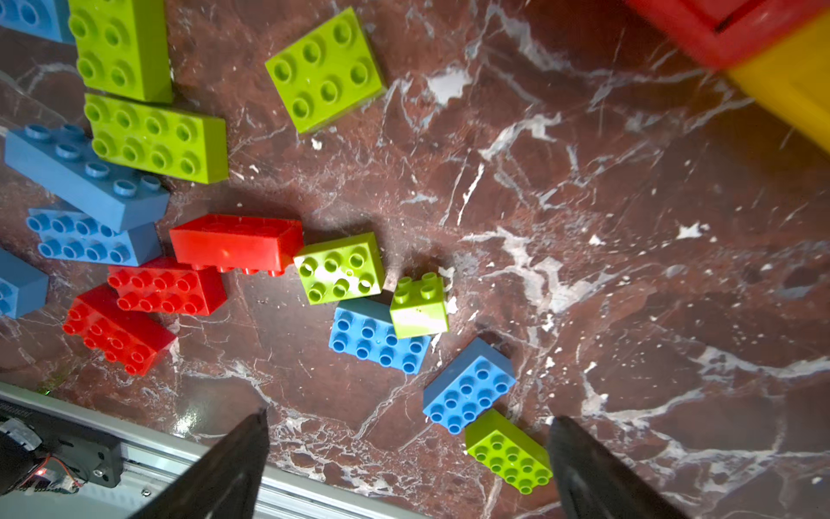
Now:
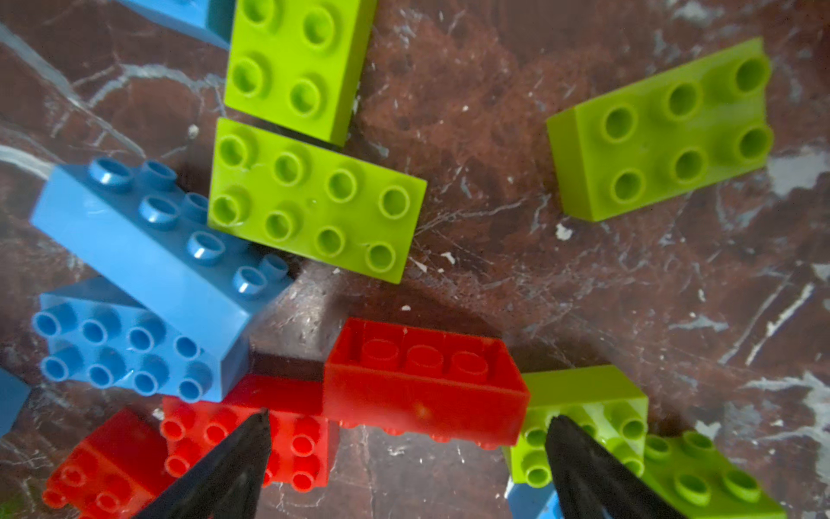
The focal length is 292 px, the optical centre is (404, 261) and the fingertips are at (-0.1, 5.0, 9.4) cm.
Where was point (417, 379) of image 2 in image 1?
[215, 234]
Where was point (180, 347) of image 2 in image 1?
[103, 231]
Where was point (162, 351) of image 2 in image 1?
[97, 236]
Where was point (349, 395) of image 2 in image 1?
[185, 247]
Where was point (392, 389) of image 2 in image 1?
[206, 242]
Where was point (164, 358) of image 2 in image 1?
[100, 241]
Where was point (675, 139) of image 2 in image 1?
[320, 76]
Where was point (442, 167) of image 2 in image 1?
[232, 109]
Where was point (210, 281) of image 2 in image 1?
[101, 189]
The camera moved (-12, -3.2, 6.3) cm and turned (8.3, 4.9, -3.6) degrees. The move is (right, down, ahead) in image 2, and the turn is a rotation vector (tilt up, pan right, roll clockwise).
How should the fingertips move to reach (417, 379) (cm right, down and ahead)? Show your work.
Match in image 1: (215, 234)
Lens distortion: small
Without the rotation = (215, 234) rotated by (-8.3, -4.9, 3.6) degrees = (180, 263)
Parallax in x = 180 − 417 = -237 px
Pixels from centre = 180 − 404 = -224 px
Depth = (focal length × move right − pixels from centre × move ahead) / parallax = (292 × (-12) − (-224) × 6.3) / (-237) = (-3504 − (-1411.2)) / (-237) = -2092.8 / (-237) = 8.8 cm
Right of the camera ≈ 0.4 cm
Down from the camera ≈ 3.3 cm
Offset = (right, down, depth) − fingertips = (0.4, 3.3, 8.8) − (-0.1, 5.0, 9.4) = (0.5, -1.7, -0.6) cm
Between the fingers? maybe
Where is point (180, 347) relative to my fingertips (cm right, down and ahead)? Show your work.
Match in image 1: (103, 231)
Lens distortion: small
Without the rotation = (103, 231) rotated by (-8.3, -4.9, 3.6) degrees = (51, 251)
Parallax in x = 51 − 180 = -129 px
Pixels from centre = 51 − 404 = -353 px
Depth = (focal length × move right − pixels from centre × move ahead) / parallax = (292 × (-12) − (-353) × 6.3) / (-129) = (-3504 − (-2223.9)) / (-129) = -1280.1 / (-129) = 9.9 cm
Right of the camera ≈ -7.6 cm
Down from the camera ≈ 2.7 cm
Offset = (right, down, depth) − fingertips = (-7.6, 2.7, 9.9) − (-0.1, 5.0, 9.4) = (-7.5, -2.3, 0.5) cm
Between the fingers? no
